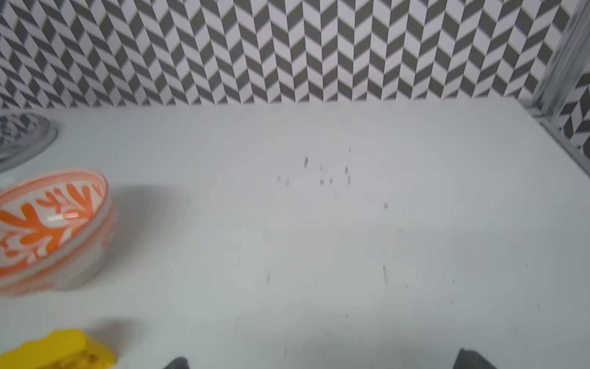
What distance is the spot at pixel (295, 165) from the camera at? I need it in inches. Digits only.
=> 12.6
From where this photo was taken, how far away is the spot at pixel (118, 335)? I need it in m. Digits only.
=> 0.185
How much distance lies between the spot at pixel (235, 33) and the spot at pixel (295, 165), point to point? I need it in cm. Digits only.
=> 23.8
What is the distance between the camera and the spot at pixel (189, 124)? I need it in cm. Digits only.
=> 41.0
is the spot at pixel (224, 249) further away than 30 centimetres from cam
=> No.
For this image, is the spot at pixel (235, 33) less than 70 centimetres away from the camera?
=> Yes.
